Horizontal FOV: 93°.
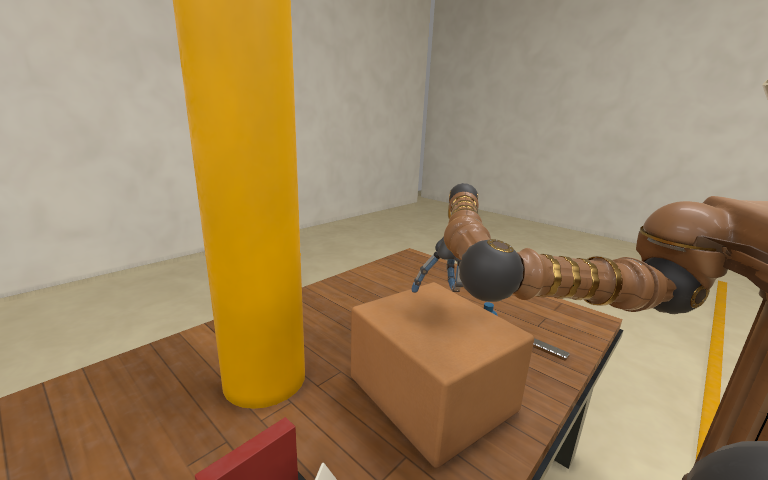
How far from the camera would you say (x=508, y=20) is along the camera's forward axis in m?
5.879

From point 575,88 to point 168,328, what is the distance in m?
5.978

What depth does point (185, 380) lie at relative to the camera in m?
1.195

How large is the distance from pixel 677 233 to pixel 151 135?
170.36 inches

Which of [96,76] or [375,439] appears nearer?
[375,439]

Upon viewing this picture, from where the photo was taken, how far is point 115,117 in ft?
11.392

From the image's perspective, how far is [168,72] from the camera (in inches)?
145.53

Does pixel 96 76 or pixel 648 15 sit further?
pixel 648 15

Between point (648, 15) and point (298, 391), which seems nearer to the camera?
point (298, 391)

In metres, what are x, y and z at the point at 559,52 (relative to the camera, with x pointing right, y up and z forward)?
(2.622, 2.802, 5.490)

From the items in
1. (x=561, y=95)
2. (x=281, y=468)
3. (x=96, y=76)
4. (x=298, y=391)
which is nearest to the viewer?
(x=281, y=468)

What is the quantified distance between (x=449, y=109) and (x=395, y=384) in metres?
6.682

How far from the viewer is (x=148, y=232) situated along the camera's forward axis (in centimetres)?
392.1

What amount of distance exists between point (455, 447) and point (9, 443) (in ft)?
3.786

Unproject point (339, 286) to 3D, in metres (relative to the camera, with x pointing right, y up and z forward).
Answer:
(-0.228, -0.238, 1.881)

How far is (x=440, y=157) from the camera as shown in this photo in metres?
7.288

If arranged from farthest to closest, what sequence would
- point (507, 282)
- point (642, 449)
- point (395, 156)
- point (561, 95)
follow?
point (395, 156), point (561, 95), point (642, 449), point (507, 282)

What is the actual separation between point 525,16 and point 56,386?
22.363 ft

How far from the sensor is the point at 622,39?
4.951 metres

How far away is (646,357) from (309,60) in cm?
483.7

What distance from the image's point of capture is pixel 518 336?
3.371 feet

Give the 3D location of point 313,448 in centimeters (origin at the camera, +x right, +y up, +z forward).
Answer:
(-18.7, -55.2, 97.2)

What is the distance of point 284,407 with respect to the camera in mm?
1102
